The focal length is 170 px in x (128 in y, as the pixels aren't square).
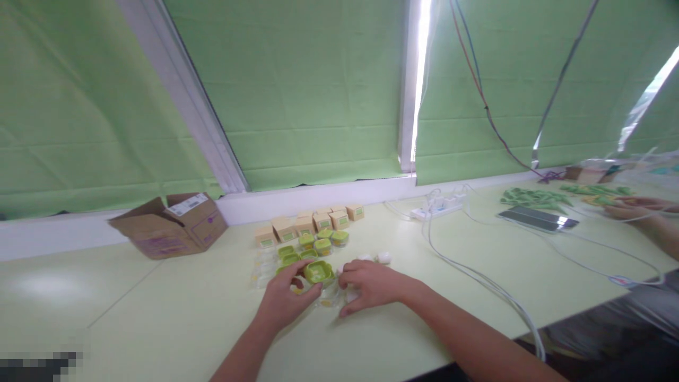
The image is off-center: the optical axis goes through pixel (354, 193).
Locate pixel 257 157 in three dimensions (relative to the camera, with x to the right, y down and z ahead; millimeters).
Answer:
(-417, -205, 744)

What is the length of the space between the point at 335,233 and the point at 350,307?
10.24 inches

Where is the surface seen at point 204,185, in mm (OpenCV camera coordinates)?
(-625, -43, 721)

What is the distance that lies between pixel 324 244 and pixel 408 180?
545 mm

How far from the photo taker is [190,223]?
1.681 feet

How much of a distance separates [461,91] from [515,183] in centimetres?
68.3

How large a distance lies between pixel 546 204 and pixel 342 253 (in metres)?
0.833

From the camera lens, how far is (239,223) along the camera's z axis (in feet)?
2.256

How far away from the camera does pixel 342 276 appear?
327mm

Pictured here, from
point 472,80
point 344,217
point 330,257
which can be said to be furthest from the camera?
point 472,80

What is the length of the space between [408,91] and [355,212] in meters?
0.667

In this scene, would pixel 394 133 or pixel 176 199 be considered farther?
pixel 394 133

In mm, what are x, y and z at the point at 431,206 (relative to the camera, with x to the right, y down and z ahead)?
(284, 62, 637)

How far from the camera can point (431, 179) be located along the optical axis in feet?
2.713

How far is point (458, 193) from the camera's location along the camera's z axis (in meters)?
0.665

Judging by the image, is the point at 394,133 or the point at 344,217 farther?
the point at 394,133

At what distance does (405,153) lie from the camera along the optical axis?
2.698 ft

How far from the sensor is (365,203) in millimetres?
768

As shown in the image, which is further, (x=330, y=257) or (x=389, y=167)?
(x=389, y=167)

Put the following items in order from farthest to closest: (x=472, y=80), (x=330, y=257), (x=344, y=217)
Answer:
1. (x=472, y=80)
2. (x=344, y=217)
3. (x=330, y=257)

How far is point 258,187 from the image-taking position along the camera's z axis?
74.2 centimetres

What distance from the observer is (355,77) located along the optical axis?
0.645m

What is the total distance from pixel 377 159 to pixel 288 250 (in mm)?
640
